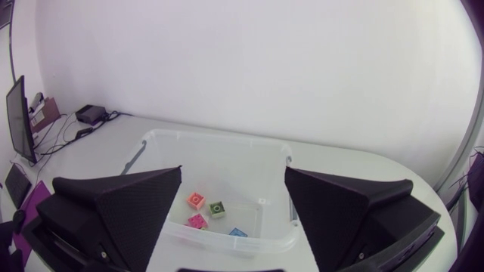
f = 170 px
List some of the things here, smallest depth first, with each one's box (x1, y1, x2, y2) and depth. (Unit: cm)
1. blue toy block: [229, 227, 248, 237], 31.1 cm
2. pink toy block: [188, 214, 208, 230], 32.3 cm
3. green toy block: [209, 202, 225, 218], 34.4 cm
4. clear plastic bin: [124, 130, 298, 253], 36.4 cm
5. pink toy block: [187, 193, 206, 210], 36.7 cm

